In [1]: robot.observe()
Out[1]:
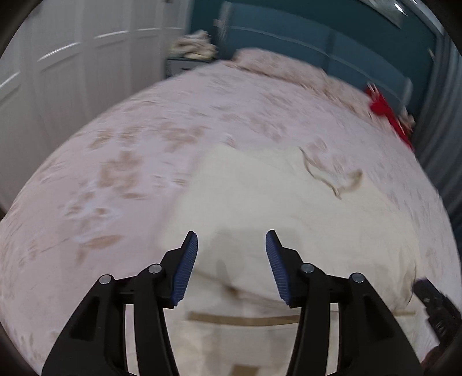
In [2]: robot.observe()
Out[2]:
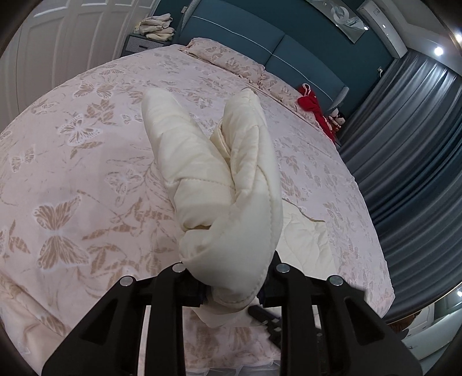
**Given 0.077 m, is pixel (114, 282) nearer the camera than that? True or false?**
false

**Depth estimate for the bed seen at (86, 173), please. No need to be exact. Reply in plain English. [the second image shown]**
The range from the camera to the bed seen at (86, 173) is 0.25 m.

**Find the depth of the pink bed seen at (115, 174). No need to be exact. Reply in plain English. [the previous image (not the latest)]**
Along the camera's viewing axis, the pink bed seen at (115, 174) is 0.27 m out.

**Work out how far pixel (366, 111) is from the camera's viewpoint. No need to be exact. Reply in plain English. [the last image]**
From the lens, pixel (366, 111) is about 1.68 m away.

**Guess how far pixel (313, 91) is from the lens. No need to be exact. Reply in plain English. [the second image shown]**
Pixel (313, 91) lies at roughly 1.57 m from the camera.

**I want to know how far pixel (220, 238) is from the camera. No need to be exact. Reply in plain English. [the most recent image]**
The picture puts pixel (220, 238) at a depth of 0.06 m.

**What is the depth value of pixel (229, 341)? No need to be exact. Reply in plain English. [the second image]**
In camera coordinates, pixel (229, 341) has a depth of 0.21 m.

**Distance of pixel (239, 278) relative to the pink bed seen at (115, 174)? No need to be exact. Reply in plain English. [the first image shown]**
The estimated distance from pixel (239, 278) to the pink bed seen at (115, 174) is 0.27 m.

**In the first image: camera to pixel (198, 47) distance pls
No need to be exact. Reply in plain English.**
Pixel (198, 47) is at a depth of 1.19 m.

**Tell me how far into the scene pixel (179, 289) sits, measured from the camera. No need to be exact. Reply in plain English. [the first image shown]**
From where the picture was taken, pixel (179, 289) is about 0.07 m away.

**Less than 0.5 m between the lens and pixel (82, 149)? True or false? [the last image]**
true

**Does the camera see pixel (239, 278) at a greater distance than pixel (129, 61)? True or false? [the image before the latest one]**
false

